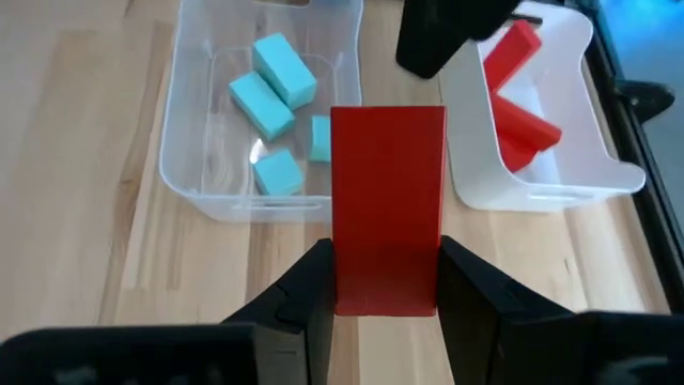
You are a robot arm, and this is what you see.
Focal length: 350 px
From this photo, how wide is the red bar block? Width-wise, the red bar block comes in at 30 mm.
How long is the red bar block in actual size? A ruler laid along the red bar block would read about 58 mm.
